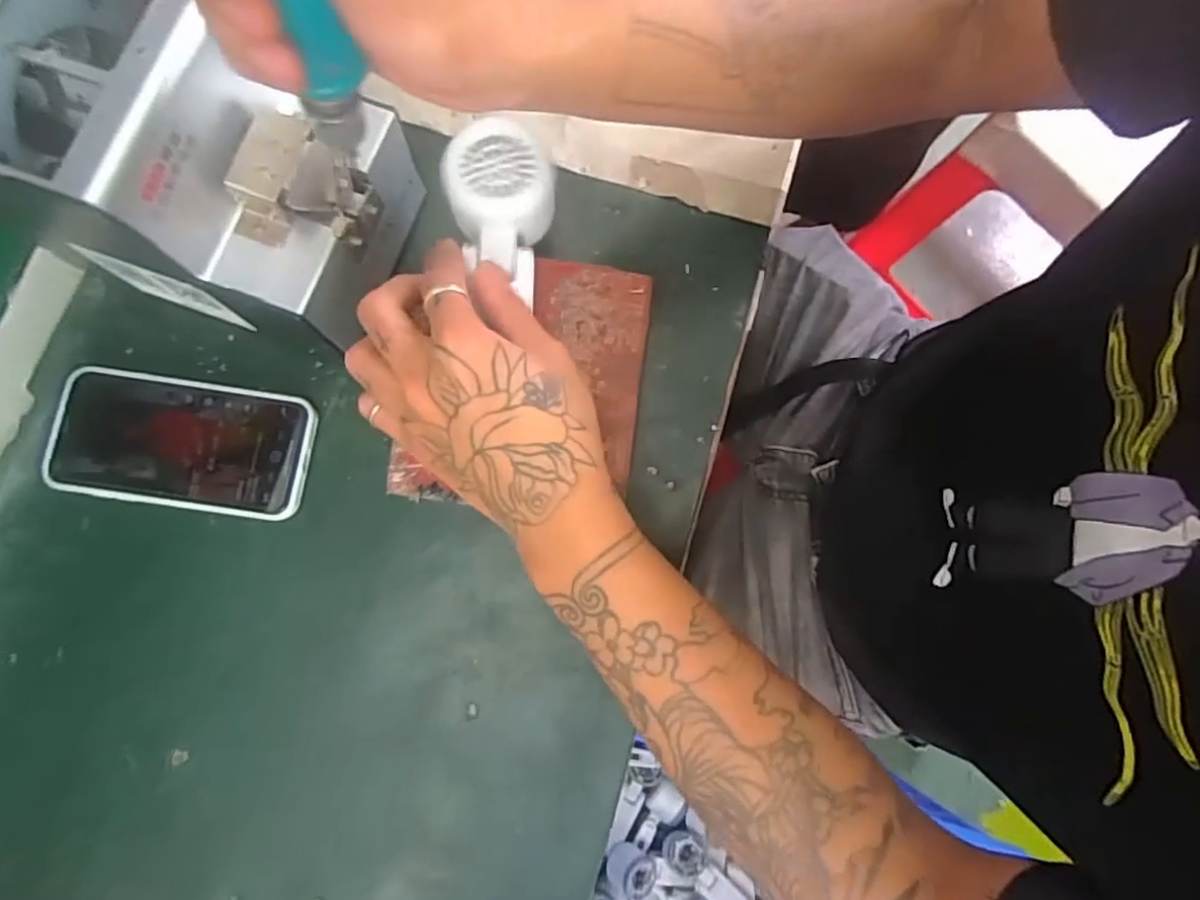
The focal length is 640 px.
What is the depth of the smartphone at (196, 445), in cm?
38.0
